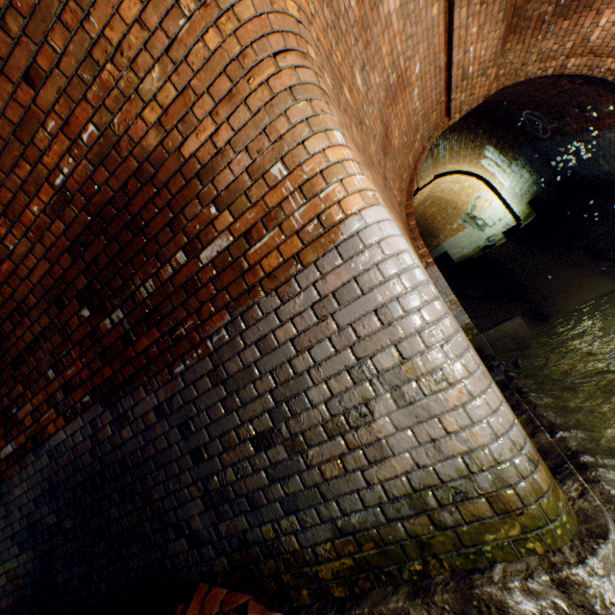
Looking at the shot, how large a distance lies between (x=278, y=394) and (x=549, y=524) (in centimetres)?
130

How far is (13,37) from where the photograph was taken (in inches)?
65.5

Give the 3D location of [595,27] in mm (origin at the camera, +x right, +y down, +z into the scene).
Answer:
(4325, -4210, 4621)

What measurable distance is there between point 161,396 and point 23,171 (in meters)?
1.74

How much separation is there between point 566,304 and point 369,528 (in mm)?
6890

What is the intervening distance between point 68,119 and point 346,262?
190 centimetres

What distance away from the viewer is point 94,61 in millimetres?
1700

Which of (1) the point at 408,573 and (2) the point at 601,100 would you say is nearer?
(1) the point at 408,573

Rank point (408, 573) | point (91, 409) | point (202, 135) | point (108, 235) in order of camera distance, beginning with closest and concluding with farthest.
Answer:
point (408, 573), point (202, 135), point (108, 235), point (91, 409)

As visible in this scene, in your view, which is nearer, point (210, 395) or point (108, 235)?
point (210, 395)

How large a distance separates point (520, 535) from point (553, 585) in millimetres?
161

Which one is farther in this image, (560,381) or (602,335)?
(602,335)

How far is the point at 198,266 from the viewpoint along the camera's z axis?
1.88 metres

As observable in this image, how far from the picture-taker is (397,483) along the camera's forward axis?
147cm

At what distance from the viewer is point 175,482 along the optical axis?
205cm

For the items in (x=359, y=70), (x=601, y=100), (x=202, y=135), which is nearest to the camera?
(x=202, y=135)

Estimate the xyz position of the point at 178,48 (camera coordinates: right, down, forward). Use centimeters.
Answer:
(-68, -137, 162)

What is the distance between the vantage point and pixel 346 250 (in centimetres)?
153

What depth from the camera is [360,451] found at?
154 cm

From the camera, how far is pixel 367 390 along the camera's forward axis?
4.97 feet

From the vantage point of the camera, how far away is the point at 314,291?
1.60m

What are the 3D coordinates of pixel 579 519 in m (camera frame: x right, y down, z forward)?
(1.16, 0.90, 1.30)

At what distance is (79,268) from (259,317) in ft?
4.92
